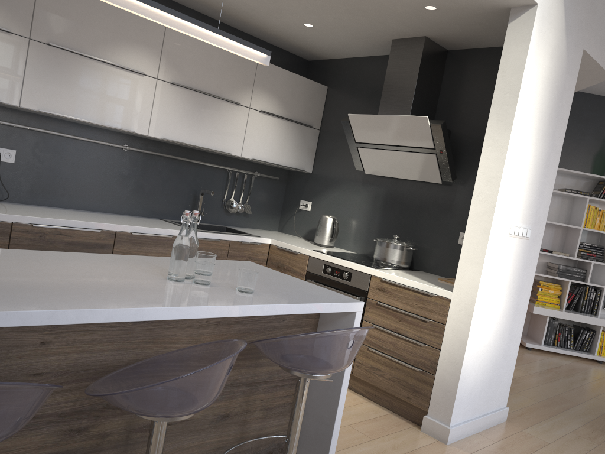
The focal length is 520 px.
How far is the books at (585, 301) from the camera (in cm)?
606.2
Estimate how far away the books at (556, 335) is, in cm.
599.5
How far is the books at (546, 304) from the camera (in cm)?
606.7
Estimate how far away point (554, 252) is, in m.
6.002
